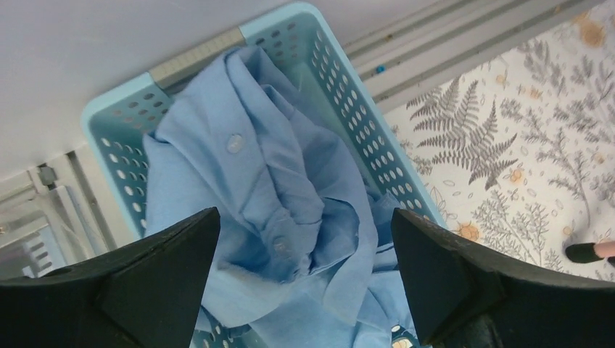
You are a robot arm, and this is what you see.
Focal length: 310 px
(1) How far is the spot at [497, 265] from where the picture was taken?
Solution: 8.1 centimeters
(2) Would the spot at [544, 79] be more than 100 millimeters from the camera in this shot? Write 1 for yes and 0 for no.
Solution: 1
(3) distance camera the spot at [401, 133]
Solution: 32.9 centimeters
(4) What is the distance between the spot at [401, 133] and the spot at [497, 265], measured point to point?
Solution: 26.3 centimeters
